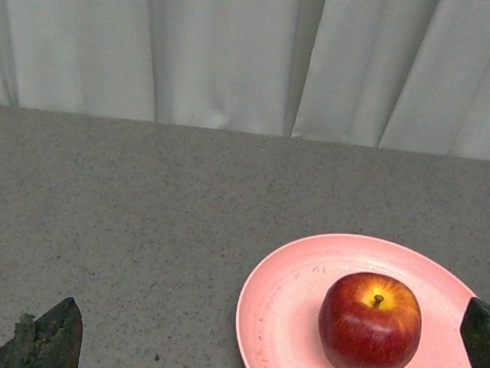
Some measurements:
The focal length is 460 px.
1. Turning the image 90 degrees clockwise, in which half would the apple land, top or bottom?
bottom
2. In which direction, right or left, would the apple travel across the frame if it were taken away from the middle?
right
